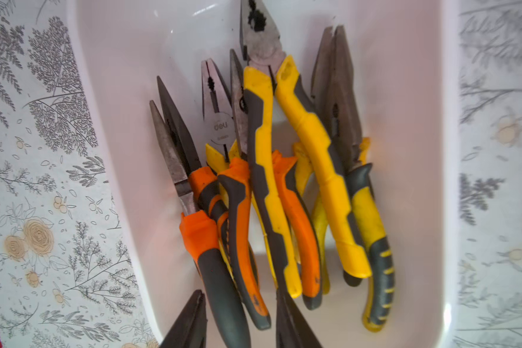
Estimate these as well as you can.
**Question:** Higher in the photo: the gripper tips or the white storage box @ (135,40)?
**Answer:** the white storage box @ (135,40)

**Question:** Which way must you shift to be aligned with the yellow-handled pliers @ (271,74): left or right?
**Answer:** right

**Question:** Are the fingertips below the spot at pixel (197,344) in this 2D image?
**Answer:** no

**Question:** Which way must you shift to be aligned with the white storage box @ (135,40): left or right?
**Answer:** left

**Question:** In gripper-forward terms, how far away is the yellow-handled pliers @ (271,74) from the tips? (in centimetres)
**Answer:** 6.9

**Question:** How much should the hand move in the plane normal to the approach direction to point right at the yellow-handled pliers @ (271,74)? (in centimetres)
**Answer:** right by 1.5, up by 8.9

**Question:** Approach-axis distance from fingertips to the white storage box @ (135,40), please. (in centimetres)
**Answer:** 8.7

